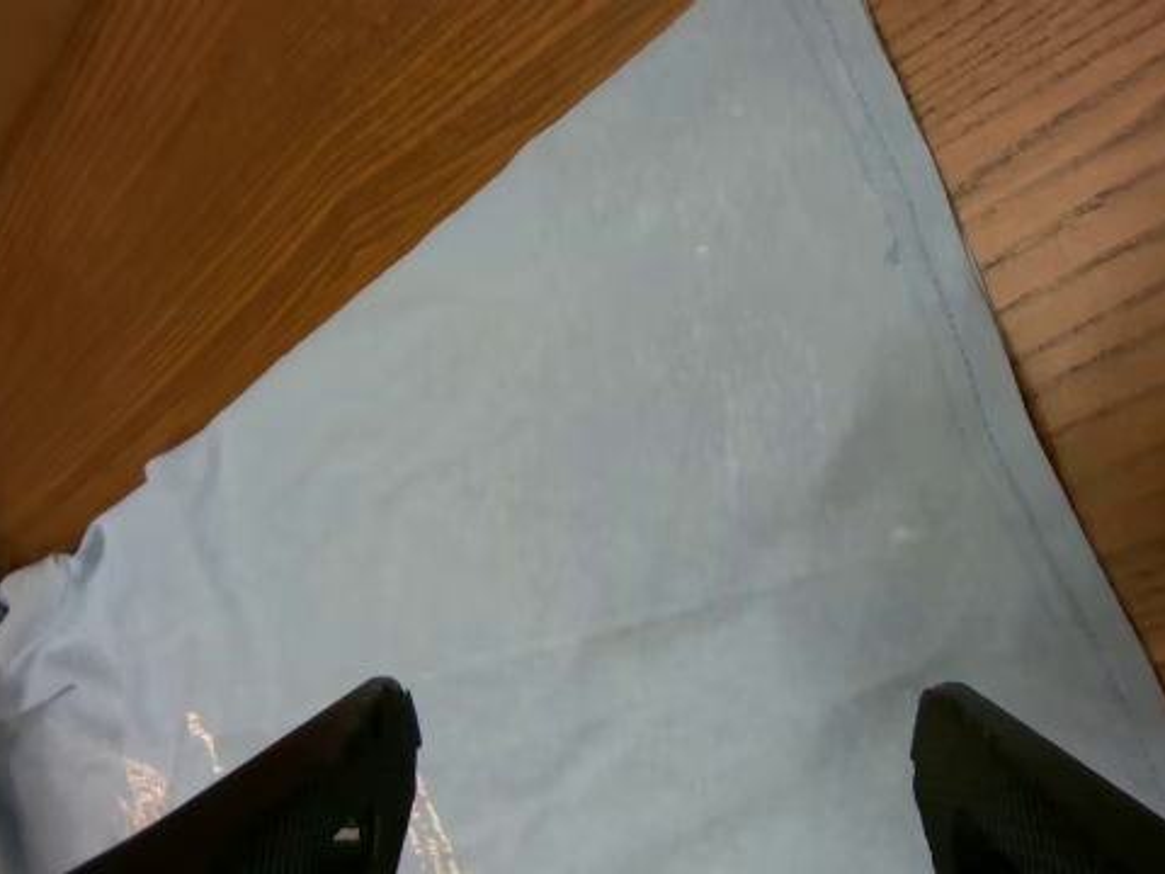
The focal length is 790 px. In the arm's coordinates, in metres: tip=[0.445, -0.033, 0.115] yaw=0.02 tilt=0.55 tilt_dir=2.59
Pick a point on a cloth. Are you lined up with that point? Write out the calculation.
Cloth: pixel (629, 489)
Going straight down, the gripper lands at: (882, 511)
Error right in the picture: about -0.076 m
Error up in the picture: about -0.002 m
Picture right, in the arm's axes = (cos(yaw), sin(yaw)) = (cos(0.02), sin(0.02)) = (1.000, 0.020)
Picture up, in the arm's axes = (-sin(yaw), cos(yaw)) = (-0.020, 1.000)
Move = error right * picture right + error up * picture up = -0.076 * (1.000, 0.020) + (-0.002) * (-0.020, 1.000) = (-0.076, -0.004) m
Goal = tip + move = (0.445, -0.033) + (-0.076, -0.004) = (0.369, -0.037) m
Distance to move = sqrt((-0.076)^2 + (-0.004)^2) = 0.076 m
Lined up (within 0.02 m)? 0.076 >= 0.02, so no
